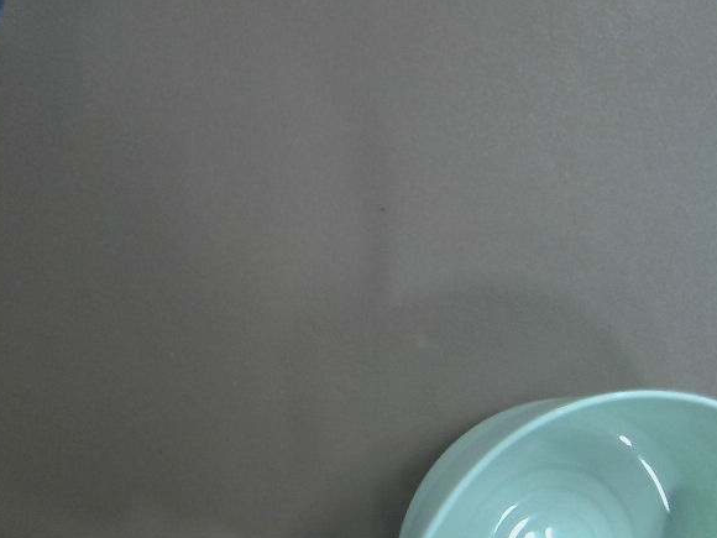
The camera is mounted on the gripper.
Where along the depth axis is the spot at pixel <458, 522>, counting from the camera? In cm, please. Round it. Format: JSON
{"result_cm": 17}
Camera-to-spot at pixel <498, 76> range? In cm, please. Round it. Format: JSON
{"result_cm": 18}
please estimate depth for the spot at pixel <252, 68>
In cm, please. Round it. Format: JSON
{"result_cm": 17}
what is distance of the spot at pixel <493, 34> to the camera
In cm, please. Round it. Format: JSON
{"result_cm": 18}
